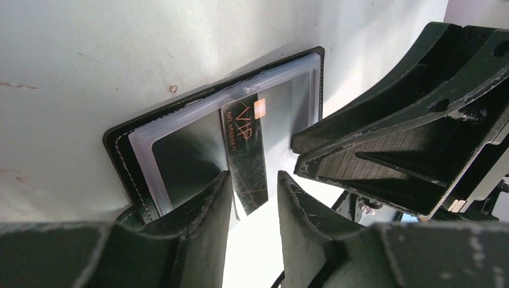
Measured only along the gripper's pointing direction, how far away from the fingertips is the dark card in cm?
Still 1.9 cm.

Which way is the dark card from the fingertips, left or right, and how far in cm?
I'd say 0.5 cm to the left.

